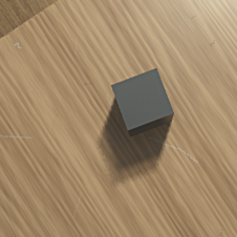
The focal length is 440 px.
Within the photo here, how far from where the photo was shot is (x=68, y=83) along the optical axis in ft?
0.821

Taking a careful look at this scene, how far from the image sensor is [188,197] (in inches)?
9.21

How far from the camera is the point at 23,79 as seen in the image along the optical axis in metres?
0.253

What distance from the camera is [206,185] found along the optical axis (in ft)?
0.769

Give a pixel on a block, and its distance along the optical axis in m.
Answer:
[143, 102], 0.220 m
